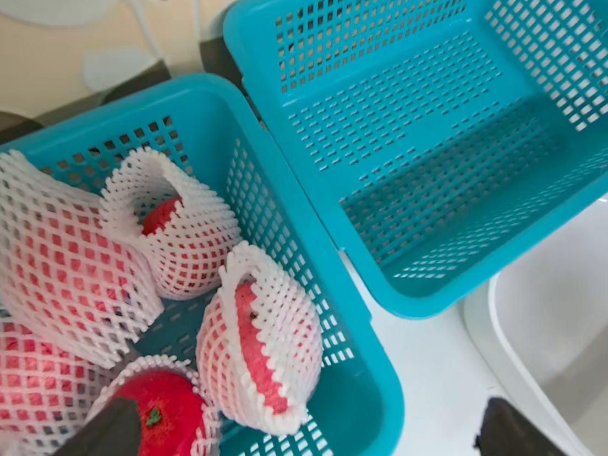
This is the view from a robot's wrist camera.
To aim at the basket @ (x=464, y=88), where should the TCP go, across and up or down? 176 mm right and 11 mm up, then it's aligned.
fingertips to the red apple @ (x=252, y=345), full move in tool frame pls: In the end effector's own frame, reaching the red apple @ (x=252, y=345) takes a move of 31 mm left, 60 mm down and 80 mm forward.
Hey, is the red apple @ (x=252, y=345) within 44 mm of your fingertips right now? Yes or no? no
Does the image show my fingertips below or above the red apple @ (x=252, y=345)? The fingertips appear below the red apple @ (x=252, y=345) in the image.
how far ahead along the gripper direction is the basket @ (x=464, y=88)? 370 mm forward.
